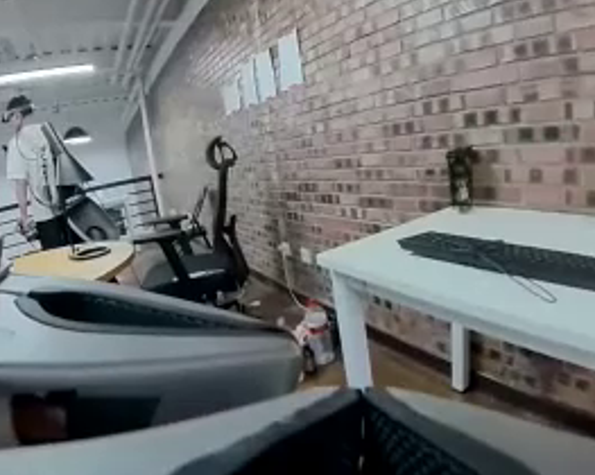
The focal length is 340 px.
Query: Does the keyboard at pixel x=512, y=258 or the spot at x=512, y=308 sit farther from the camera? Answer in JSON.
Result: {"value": "keyboard at pixel x=512, y=258"}
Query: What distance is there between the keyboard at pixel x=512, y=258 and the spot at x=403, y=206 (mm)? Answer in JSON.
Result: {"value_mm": 822}
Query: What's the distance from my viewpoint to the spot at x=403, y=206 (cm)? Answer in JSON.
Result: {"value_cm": 132.2}
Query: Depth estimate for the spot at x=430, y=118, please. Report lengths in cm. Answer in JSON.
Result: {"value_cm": 109.9}
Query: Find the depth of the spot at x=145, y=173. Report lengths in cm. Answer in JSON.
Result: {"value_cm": 533.3}
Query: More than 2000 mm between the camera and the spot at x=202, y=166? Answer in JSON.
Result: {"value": true}
